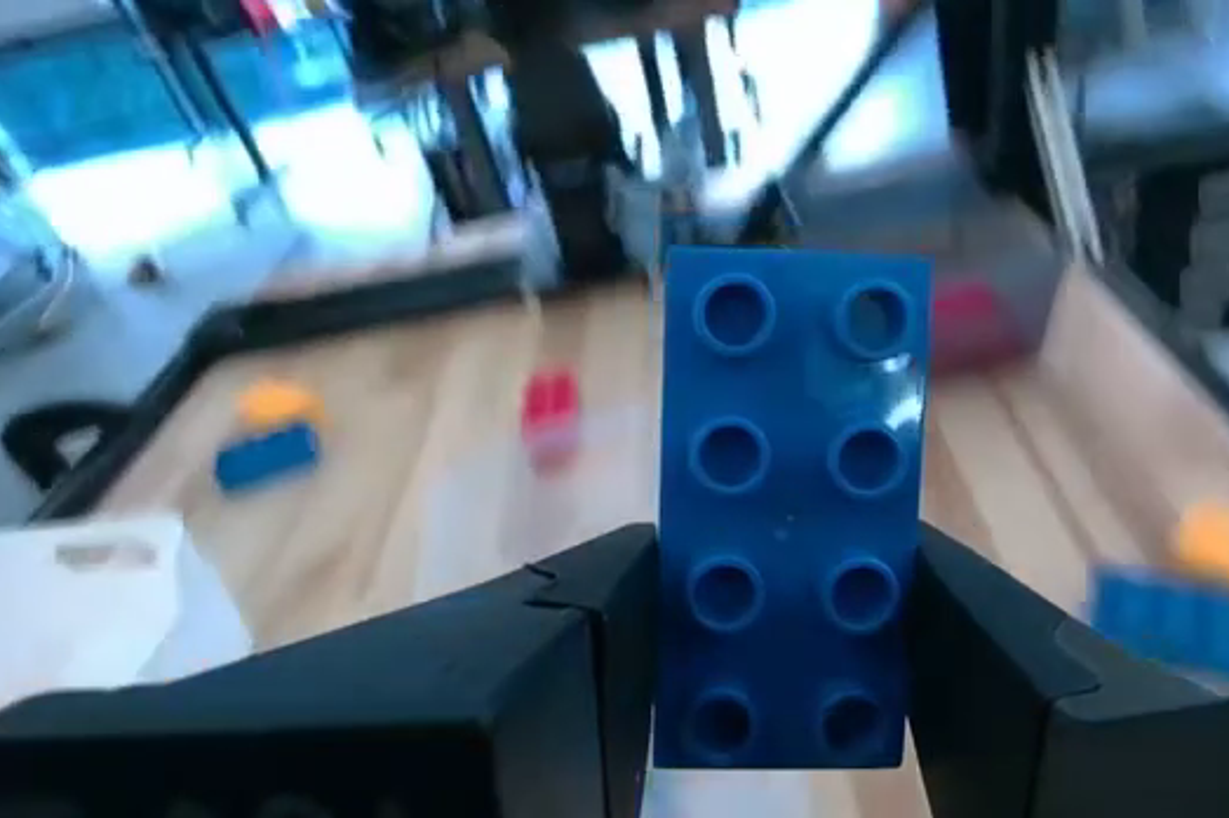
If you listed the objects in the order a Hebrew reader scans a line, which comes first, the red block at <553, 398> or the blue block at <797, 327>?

The blue block

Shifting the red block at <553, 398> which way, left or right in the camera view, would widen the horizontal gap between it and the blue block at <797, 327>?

Left

